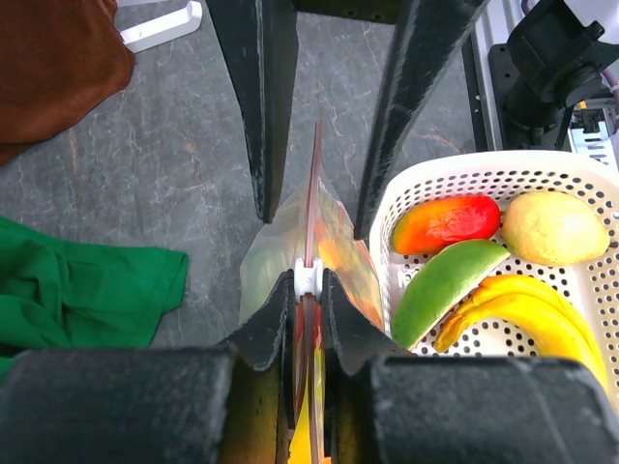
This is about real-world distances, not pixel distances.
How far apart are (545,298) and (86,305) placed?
47.4cm

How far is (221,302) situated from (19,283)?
22.7 cm

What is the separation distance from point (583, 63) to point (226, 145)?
0.396 meters

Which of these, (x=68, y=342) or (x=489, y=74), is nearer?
(x=68, y=342)

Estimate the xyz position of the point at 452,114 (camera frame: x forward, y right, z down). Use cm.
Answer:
(47.4, 17.2, -14.9)

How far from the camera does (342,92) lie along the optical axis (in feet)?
1.654

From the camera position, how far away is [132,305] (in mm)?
434

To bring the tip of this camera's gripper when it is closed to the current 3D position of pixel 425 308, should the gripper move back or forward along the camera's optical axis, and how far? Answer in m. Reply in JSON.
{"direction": "forward", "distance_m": 0.195}

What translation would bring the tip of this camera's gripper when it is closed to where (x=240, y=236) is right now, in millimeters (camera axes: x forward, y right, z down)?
(317, -90, -15)

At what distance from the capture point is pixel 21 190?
1.739 feet

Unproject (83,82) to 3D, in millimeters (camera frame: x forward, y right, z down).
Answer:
(532, -328, -214)

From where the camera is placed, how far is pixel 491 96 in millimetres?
471

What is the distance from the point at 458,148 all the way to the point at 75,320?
1.619 ft

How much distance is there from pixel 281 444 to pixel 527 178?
37.6 cm

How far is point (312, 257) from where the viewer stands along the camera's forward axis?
0.130 metres

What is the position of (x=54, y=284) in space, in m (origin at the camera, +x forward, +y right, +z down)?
(0.426, -0.295, 0.058)

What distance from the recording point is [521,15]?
50.2cm

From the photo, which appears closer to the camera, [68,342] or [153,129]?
[68,342]

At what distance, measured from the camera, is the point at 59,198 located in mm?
518

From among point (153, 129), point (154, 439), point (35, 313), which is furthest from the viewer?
point (153, 129)

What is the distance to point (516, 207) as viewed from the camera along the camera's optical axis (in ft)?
1.224

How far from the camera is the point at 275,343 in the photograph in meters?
0.082

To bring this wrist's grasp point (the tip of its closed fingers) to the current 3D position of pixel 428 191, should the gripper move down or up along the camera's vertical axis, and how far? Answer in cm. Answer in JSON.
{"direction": "up", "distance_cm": 6.2}

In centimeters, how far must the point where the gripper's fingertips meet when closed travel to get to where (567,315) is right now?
29.1

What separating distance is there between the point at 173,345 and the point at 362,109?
37.3 centimetres

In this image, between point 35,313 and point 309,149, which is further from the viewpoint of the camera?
point 309,149

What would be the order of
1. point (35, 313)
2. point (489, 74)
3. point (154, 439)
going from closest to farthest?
point (154, 439) < point (35, 313) < point (489, 74)
